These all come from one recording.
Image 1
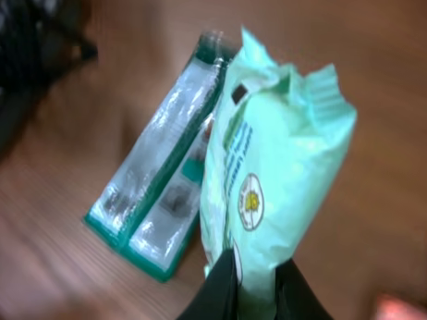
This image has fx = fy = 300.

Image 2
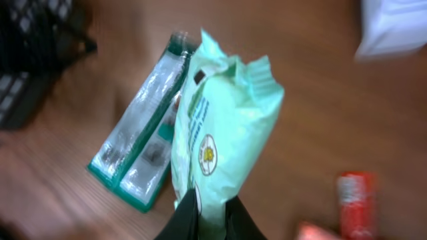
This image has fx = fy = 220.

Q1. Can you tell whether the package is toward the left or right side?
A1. left

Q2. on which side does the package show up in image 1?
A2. left

